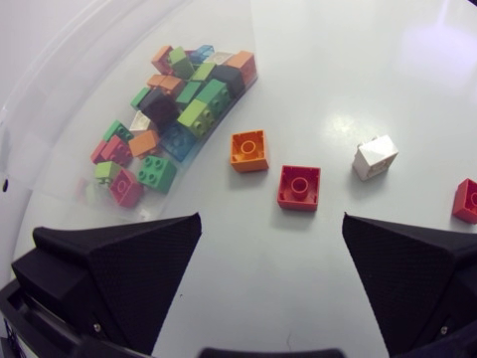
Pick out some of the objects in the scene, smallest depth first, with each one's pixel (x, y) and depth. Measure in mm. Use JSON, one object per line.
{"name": "green toy block", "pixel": [117, 128], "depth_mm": 130}
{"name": "green toy block", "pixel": [105, 172], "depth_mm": 135}
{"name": "red toy block", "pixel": [116, 150], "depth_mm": 137}
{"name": "green toy block", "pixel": [178, 60], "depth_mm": 151}
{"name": "red toy block", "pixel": [124, 189], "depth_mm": 160}
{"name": "orange toy block", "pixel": [145, 143], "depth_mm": 163}
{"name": "white toy block", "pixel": [372, 158], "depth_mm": 166}
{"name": "green toy block", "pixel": [191, 89], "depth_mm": 182}
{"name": "green toy block", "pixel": [205, 70], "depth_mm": 184}
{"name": "red toy block", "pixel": [298, 189], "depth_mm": 190}
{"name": "green toy block", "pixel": [157, 173], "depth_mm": 190}
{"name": "blue toy block", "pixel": [177, 140], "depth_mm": 197}
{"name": "green toy block", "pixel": [197, 117], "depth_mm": 208}
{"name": "orange toy block", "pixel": [248, 151], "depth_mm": 212}
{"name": "green toy block", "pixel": [215, 93], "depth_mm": 215}
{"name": "orange toy block", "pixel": [243, 61], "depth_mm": 230}

